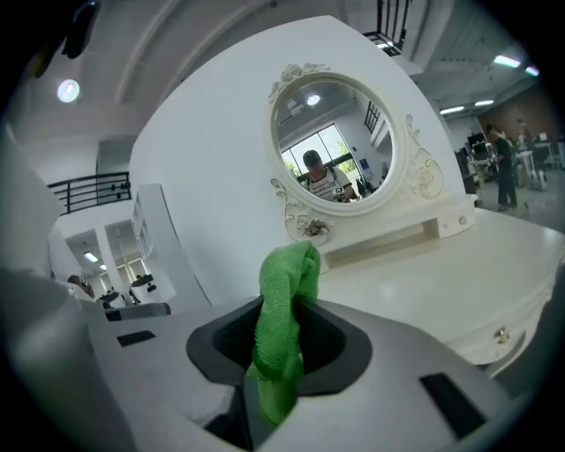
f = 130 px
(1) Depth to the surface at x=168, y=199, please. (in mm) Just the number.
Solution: 1074
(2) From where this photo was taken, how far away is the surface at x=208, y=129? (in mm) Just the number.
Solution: 677
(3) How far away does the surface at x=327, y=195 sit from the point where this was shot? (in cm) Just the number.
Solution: 49.8
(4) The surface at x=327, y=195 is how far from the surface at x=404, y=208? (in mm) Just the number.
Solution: 297
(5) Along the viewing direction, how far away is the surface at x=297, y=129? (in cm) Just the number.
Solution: 51.6
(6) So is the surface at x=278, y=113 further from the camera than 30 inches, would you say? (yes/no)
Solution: no
